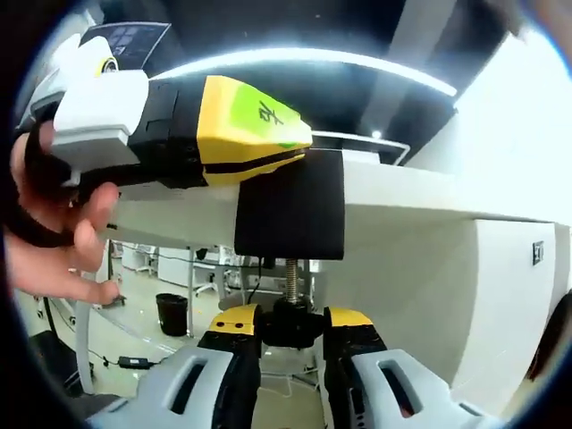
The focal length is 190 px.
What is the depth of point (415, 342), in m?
0.137
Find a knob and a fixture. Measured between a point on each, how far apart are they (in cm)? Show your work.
Knob: at (288, 323), depth ≈ 8.9 cm
Fixture: at (291, 214), depth ≈ 8.1 cm
Difference in the image plane ≈ 5.9 cm
Depth difference = 8.9 − 8.1 = 0.8 cm
Distance = √(difference in the image plane² + depth difference²) = √(5.9² + 0.8²) = 6.0 cm
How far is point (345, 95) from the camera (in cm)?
236.1
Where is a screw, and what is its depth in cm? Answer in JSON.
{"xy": [291, 279], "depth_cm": 9.7}
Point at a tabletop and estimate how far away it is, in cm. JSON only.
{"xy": [402, 189], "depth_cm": 9.0}
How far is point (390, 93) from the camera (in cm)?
213.8
